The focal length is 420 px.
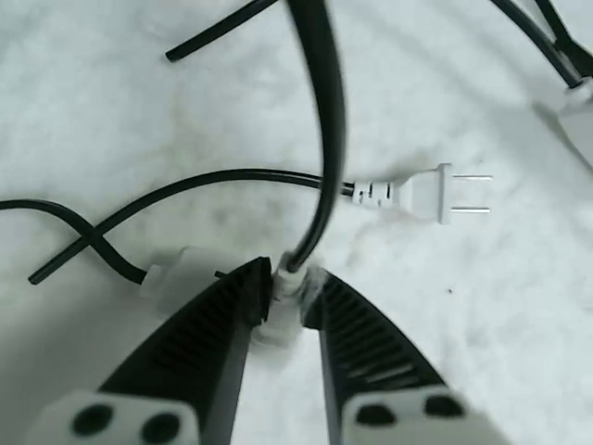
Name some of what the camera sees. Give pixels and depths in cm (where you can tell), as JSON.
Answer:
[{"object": "loose white two-prong plug", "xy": [428, 194], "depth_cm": 15.3}, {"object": "thick black cable", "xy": [324, 139]}, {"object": "white outlet socket", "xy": [279, 311], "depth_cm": 13.1}]

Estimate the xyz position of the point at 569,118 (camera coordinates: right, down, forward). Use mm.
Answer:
(107, -38, 162)

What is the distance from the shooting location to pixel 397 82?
0.159m

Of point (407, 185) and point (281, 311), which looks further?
point (407, 185)

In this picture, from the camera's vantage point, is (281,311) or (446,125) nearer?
(281,311)

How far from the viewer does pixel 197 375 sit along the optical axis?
0.282 feet

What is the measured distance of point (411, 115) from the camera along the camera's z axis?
0.517 feet

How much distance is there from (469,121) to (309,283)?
89 mm

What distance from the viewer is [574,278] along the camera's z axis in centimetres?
15.6

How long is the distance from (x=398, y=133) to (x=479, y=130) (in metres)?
0.031

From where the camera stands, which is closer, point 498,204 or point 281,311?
point 281,311

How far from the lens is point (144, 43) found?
5.99 inches

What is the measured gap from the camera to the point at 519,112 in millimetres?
162

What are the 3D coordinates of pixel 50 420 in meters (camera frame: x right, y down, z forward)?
(-0.040, 0.034, 0.070)

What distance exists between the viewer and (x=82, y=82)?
147 mm

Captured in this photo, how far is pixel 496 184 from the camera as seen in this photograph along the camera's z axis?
0.157 meters

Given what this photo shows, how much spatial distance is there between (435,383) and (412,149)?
0.094 m

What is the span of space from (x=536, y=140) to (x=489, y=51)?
1.53 inches
